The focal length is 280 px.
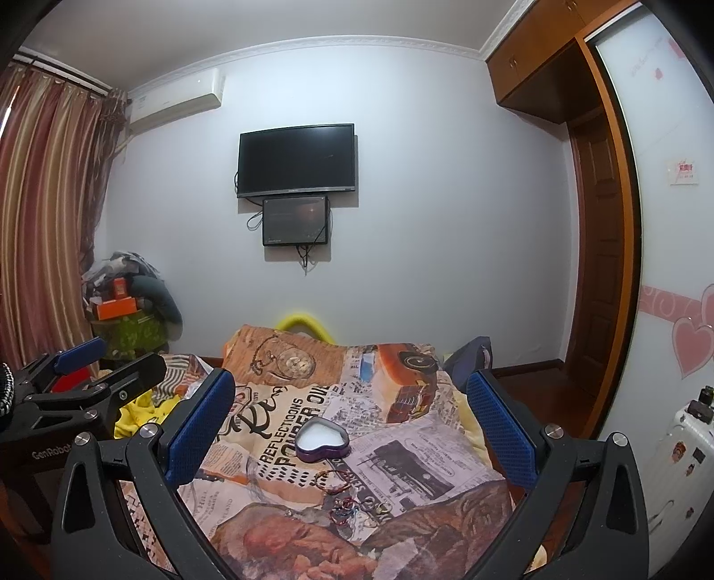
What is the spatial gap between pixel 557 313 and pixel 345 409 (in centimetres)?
201.1

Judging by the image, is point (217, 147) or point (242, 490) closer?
point (242, 490)

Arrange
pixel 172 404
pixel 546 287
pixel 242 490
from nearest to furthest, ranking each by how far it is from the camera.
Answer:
pixel 242 490
pixel 172 404
pixel 546 287

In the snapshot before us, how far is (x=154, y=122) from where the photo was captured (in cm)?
144.9

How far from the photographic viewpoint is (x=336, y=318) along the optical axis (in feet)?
5.666

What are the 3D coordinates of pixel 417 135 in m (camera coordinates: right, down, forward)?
(0.451, -1.026, 1.518)

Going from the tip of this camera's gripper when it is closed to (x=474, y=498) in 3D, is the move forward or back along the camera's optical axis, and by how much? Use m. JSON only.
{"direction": "forward", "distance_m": 0.169}

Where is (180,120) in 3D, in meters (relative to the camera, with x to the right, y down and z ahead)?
(-1.256, -1.318, 1.481)

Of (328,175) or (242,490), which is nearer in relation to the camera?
(242,490)

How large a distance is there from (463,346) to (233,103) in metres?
2.294

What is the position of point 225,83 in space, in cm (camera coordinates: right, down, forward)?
(-89.9, -155.8, 143.4)

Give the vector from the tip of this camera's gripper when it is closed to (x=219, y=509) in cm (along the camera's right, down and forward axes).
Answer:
(-18.0, 26.4, 13.8)

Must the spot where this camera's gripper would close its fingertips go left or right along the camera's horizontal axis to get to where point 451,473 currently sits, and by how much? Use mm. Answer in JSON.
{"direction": "right", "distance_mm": 172}

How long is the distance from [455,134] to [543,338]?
164.7 cm

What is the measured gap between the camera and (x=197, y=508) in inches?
10.19

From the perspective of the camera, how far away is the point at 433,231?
162.6 centimetres

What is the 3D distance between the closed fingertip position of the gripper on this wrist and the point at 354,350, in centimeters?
99.1

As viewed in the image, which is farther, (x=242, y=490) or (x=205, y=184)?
(x=205, y=184)

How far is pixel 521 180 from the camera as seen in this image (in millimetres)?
1548

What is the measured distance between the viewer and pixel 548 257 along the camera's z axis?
1.639m

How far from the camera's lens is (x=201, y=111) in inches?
58.10

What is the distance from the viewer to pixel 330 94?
147.2 centimetres

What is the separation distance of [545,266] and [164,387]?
2441 mm

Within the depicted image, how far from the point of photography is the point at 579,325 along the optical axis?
5.080 ft

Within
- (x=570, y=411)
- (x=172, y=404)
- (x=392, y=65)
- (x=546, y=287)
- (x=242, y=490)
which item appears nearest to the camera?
(x=242, y=490)

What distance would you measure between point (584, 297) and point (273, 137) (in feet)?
7.999

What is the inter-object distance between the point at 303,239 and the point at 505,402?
1.561m
